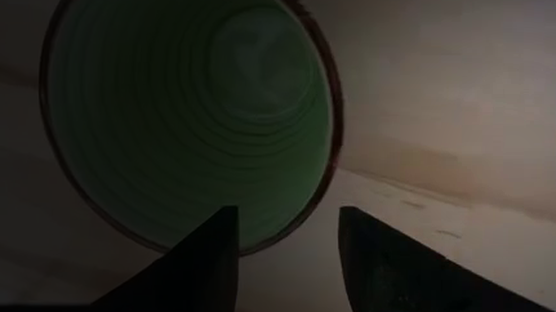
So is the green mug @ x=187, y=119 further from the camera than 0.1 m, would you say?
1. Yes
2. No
1.
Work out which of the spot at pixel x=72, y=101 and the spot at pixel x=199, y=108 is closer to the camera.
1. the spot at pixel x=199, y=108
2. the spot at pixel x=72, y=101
2.
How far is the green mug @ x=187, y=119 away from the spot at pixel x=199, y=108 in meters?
0.011 m
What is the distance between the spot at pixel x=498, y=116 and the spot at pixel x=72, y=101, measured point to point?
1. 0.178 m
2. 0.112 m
1.
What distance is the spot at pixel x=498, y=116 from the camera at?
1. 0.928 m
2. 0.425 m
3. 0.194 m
3.
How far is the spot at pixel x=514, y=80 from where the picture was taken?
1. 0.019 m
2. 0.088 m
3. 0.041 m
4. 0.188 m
4.
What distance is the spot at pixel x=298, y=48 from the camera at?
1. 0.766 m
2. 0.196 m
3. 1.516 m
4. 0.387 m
2.
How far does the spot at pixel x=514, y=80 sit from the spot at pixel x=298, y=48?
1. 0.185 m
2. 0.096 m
2.
